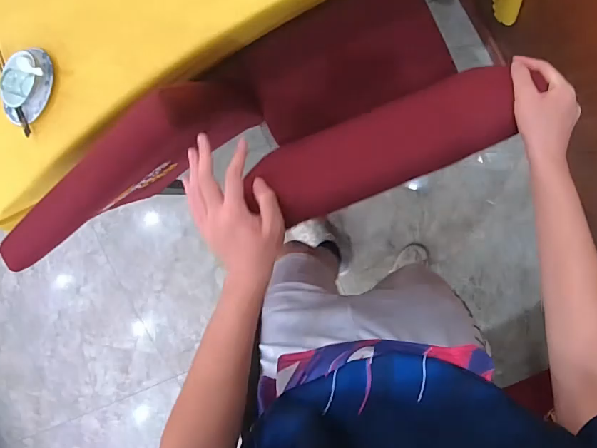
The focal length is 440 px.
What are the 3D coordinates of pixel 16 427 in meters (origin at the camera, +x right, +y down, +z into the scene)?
(-1.728, 1.118, 1.999)

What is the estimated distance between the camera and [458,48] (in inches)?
48.37

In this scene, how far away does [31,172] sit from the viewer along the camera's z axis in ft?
2.628

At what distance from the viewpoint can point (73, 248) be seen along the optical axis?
1682 millimetres

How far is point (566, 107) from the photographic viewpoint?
0.385 m

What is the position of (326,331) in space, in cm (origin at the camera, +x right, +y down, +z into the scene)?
(3.8, 15.0, 59.8)

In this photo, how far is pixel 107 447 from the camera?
1797 millimetres

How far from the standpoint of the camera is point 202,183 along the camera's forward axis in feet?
1.602

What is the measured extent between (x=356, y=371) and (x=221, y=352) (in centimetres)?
14.4

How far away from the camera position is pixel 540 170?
1.283 feet

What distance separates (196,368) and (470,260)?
3.854 feet

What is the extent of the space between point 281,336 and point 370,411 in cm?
27.8

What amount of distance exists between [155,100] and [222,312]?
10.94 inches

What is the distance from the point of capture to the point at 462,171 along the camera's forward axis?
1.378 metres

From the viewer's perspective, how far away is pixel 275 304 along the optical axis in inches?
28.04

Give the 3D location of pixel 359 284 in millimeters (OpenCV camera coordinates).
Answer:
(205, 204, 1466)
